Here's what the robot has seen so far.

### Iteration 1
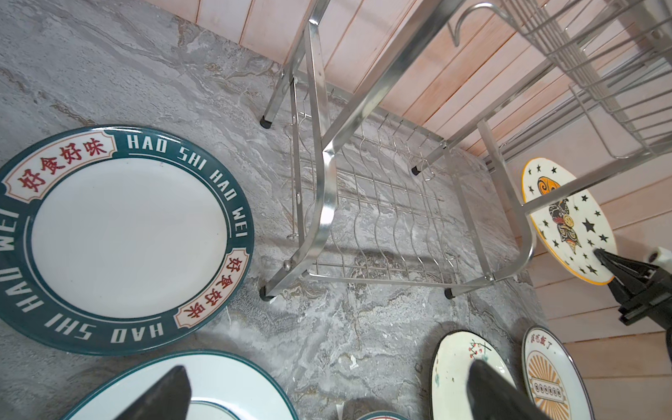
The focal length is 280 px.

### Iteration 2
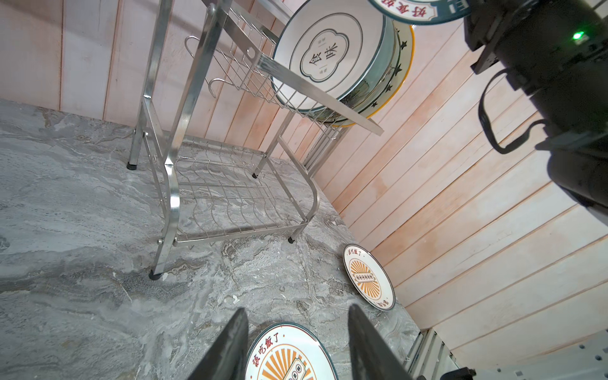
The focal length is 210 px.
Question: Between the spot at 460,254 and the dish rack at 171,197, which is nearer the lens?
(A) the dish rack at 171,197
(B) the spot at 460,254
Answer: A

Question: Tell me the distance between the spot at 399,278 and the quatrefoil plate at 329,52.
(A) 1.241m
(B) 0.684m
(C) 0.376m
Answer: B

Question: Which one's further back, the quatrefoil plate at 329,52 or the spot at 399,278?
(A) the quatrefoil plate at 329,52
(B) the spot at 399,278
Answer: B

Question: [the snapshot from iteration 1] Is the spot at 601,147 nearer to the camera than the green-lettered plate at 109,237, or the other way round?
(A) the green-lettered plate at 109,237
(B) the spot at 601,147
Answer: A

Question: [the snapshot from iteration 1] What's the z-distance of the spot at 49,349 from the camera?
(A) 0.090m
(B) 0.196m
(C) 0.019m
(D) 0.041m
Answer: B

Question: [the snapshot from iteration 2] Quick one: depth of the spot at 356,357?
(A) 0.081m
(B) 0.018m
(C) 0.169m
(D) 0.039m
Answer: A

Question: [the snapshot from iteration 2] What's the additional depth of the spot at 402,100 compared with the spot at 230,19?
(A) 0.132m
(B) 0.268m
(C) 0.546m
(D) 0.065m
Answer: C

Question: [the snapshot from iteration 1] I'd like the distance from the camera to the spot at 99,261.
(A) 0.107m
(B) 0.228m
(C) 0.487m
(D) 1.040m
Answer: B

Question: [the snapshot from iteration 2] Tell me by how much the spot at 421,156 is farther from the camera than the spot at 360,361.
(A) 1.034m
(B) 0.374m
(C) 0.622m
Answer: C

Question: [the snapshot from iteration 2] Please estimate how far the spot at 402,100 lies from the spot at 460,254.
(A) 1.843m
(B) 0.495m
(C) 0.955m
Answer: B

